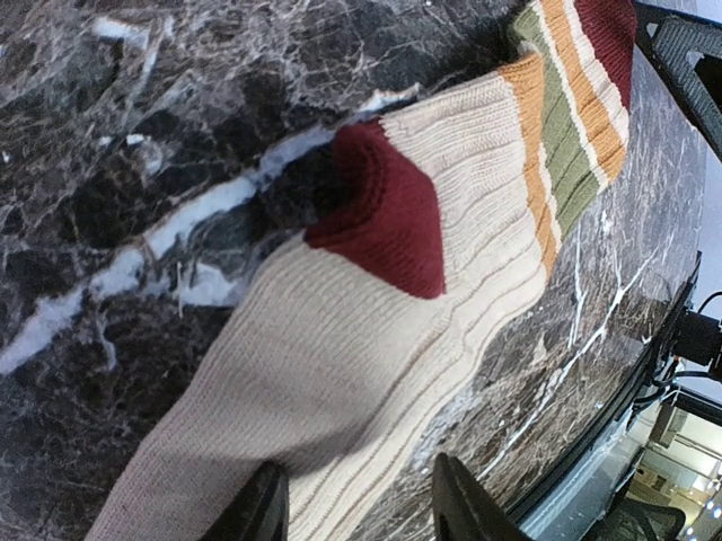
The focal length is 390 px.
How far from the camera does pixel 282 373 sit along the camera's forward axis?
0.09 m

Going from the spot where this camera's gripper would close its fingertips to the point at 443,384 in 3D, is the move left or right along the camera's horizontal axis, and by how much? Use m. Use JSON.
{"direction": "right", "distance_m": 0.026}

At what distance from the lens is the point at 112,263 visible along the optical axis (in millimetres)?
63

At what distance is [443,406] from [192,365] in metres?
0.09

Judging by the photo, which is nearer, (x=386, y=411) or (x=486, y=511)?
(x=486, y=511)

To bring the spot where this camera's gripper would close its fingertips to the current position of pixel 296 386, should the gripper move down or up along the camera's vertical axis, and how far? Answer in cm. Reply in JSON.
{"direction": "up", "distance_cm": 2.7}

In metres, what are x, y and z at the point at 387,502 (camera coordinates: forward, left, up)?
(0.129, -0.014, -0.087)

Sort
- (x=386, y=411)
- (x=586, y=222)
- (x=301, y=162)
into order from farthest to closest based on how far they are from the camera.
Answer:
1. (x=586, y=222)
2. (x=386, y=411)
3. (x=301, y=162)

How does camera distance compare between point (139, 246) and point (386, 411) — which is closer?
point (139, 246)

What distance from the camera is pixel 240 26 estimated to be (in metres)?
0.06

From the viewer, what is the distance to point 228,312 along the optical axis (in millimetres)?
79

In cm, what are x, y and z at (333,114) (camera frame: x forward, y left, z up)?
(8.0, 0.4, 3.4)

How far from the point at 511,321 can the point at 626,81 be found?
118 mm

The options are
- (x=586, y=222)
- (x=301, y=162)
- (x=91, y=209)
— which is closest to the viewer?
(x=91, y=209)

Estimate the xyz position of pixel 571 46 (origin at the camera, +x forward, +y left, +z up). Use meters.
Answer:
(0.113, -0.083, 0.085)

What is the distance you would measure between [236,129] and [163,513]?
94 millimetres

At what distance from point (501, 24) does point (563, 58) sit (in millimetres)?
32

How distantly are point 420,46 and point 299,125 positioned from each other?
41mm

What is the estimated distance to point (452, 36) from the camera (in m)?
0.09

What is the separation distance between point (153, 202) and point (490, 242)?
0.09 meters

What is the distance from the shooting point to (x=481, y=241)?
0.11 meters

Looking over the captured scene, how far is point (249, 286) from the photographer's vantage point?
8.0 cm

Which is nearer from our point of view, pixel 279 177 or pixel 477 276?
pixel 279 177

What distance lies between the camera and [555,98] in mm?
115

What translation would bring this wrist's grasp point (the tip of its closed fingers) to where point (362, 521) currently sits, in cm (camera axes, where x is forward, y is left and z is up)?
(3.2, -0.2, -3.9)

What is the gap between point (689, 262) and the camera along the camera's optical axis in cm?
39.8

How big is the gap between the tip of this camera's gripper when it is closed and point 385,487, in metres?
0.03
